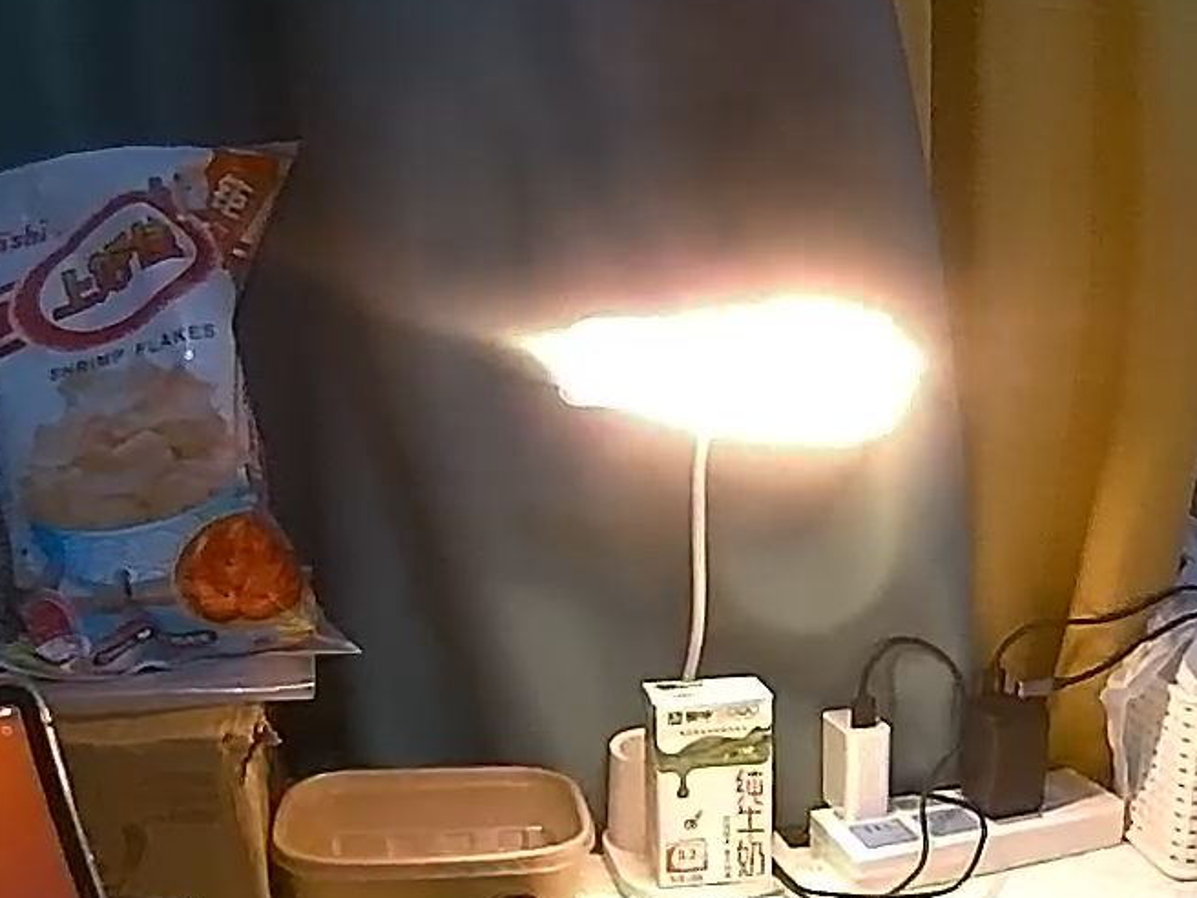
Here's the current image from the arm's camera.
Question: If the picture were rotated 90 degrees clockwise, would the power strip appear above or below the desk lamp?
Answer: below

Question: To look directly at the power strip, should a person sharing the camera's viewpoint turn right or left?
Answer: right

